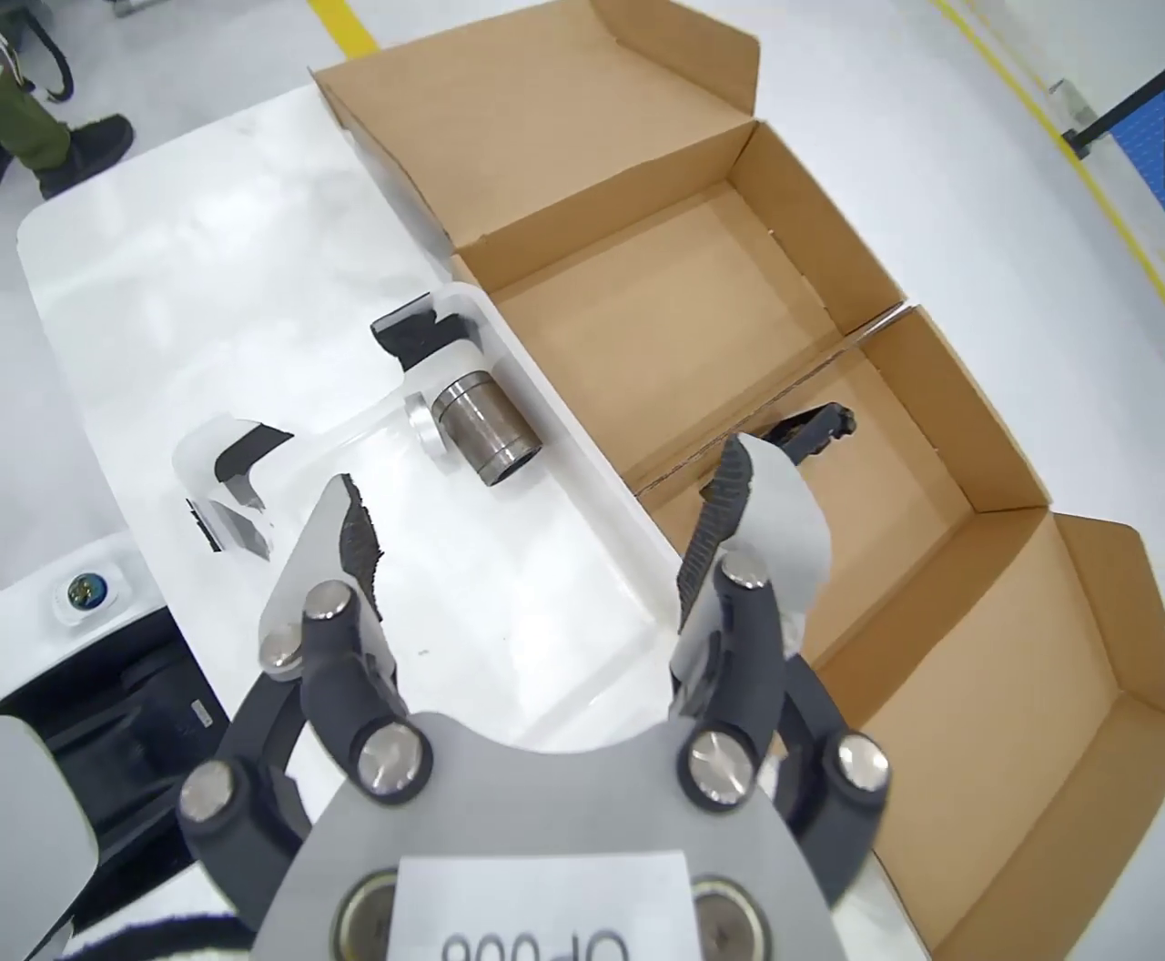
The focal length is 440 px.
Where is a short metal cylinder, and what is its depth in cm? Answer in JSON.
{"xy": [475, 411], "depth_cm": 30.0}
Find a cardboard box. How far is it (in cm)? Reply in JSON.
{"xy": [592, 161], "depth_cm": 34.9}
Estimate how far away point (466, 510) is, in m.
0.338
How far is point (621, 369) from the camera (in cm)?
37.6
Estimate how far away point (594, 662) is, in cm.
32.8
